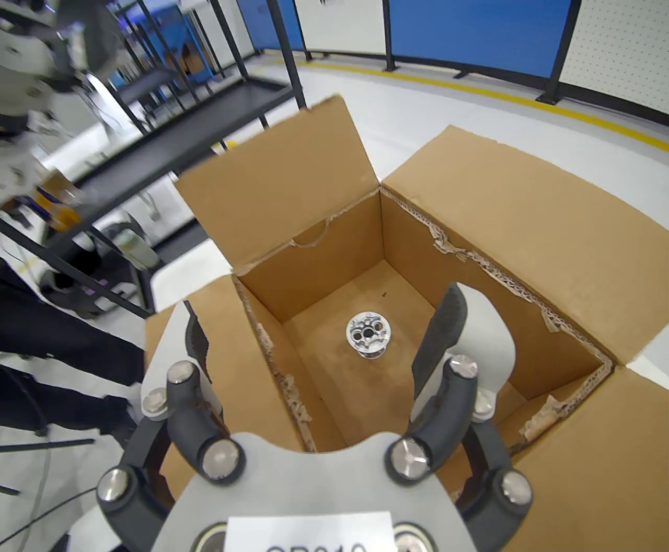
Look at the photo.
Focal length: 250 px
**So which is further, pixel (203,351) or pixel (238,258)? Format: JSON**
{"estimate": "pixel (238,258)"}

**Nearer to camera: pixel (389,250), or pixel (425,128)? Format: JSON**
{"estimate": "pixel (389,250)"}

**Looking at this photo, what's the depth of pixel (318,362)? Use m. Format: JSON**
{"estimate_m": 0.373}

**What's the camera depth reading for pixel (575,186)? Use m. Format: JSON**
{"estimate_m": 0.240}

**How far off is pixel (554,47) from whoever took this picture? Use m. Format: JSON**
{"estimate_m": 1.477}

